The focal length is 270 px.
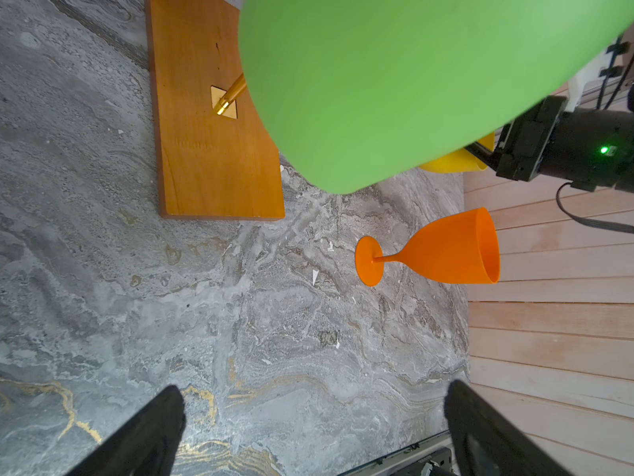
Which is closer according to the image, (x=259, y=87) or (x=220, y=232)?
(x=259, y=87)

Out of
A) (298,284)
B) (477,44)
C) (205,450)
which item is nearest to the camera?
(477,44)

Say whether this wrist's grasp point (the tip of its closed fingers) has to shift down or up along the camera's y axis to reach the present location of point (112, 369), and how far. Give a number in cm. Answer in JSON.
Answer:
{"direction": "down", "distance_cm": 3.8}

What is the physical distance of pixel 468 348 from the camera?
649 mm

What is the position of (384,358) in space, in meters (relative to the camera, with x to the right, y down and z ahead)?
(0.105, 0.177, 0.415)

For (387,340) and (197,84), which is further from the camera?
(387,340)

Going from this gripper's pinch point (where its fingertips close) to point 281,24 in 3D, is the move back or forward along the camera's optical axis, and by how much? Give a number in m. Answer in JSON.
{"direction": "back", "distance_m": 0.018}

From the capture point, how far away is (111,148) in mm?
211

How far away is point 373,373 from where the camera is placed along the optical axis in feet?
1.285

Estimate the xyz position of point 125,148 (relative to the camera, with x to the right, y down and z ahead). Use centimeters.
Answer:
(-15.6, -6.8, 21.8)

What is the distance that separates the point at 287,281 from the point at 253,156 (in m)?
0.134

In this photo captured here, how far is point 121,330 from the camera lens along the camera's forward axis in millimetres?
199

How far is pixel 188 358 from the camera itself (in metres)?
0.227

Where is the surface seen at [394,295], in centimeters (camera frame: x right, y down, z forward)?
(13.3, 9.4, 45.8)

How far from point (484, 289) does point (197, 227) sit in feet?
2.480

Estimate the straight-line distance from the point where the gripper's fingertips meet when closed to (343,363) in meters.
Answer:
0.281

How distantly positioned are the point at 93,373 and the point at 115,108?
191 millimetres

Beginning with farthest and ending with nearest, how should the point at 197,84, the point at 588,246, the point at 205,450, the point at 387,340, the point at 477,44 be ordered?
the point at 588,246 > the point at 387,340 > the point at 197,84 > the point at 205,450 > the point at 477,44

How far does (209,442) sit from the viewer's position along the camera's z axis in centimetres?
22.8

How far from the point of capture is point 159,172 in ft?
0.724

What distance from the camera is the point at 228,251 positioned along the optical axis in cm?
26.5

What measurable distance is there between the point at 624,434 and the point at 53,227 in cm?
91.7

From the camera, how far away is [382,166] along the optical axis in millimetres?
96

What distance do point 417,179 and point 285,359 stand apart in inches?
17.70

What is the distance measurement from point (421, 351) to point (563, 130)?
388 mm

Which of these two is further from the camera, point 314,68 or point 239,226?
point 239,226

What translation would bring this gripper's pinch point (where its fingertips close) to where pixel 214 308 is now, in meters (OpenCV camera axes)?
(-0.095, 0.010, 0.154)
